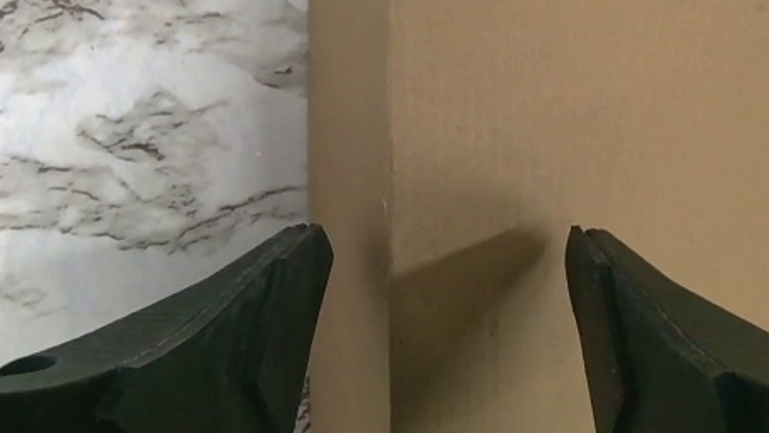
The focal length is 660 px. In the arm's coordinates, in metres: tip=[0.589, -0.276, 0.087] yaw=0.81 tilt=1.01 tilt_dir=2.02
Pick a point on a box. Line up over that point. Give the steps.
Box: pixel (534, 67)
Spot straight below the gripper: (445, 242)
Offset right in the image ≈ 0.021 m
Offset up in the image ≈ 0.041 m
Image right, in the arm's axes = (cos(yaw), sin(yaw)) = (cos(0.81), sin(0.81)) = (0.689, 0.724)
Image up, in the arm's axes = (-sin(yaw), cos(yaw)) = (-0.724, 0.689)
Move = offset right × image right + offset up × image up = 0.021 × (0.689, 0.724) + 0.041 × (-0.724, 0.689) = (-0.015, 0.043) m
New position = tip + move = (0.589, -0.276) + (-0.015, 0.043) = (0.574, -0.233) m
Distance to move = √((-0.015)² + 0.043²) = 0.046 m
Lined up to begin with (within 0.02 m)? 0.046 ≥ 0.02, so no
